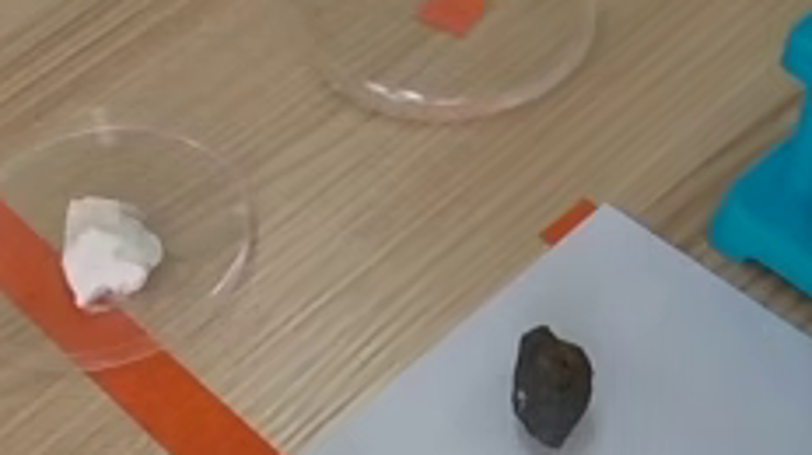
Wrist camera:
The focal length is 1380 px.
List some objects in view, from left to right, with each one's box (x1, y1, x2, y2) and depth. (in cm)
- white chunk: [63, 196, 164, 308]; 37.2 cm
- dark brown stone: [511, 326, 595, 448]; 32.6 cm

